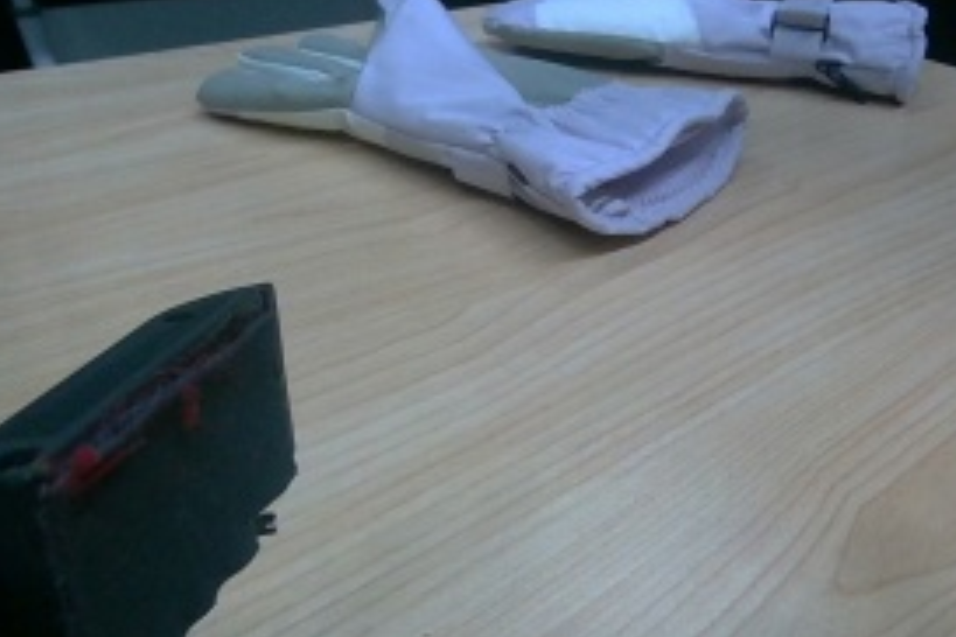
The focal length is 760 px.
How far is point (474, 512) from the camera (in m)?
0.17
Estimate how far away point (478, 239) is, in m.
0.27
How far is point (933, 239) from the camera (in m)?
0.28
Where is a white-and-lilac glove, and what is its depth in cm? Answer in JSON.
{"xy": [695, 29], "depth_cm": 41.6}
